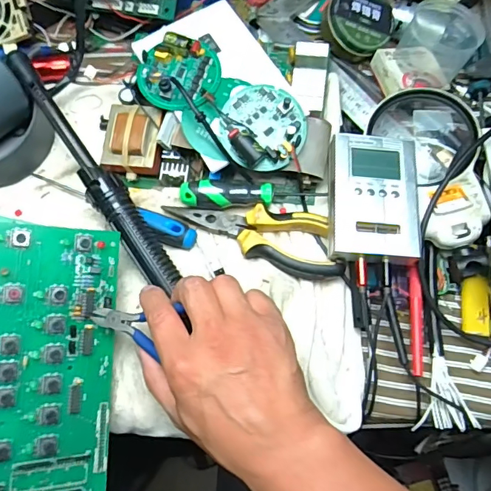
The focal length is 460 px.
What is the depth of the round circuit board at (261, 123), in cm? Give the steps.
Edge pixels: (215, 128), (306, 128)
Actual size parallel to the image plane ≈ 7.5 cm
Size in the image = 306 - 215 = 91 px
Distance = focal length × actual size / size in the image = 460 × 7.5 / 91 = 37.9 cm
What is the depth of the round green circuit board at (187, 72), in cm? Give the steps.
Edge pixels: (135, 72), (221, 72)
Actual size parallel to the image plane ≈ 7.3 cm
Size in the image = 221 - 135 = 86 px
Distance = focal length × actual size / size in the image = 460 × 7.3 / 86 = 39.0 cm
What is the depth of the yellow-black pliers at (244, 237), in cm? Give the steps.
Edge pixels: (162, 206), (325, 237)
Actual size parallel to the image plane ≈ 13.7 cm
Size in the image = √((325 - 162)² + (237 - 206)²) = 166 px
Distance = focal length × actual size / size in the image = 460 × 13.7 / 166 = 38.0 cm
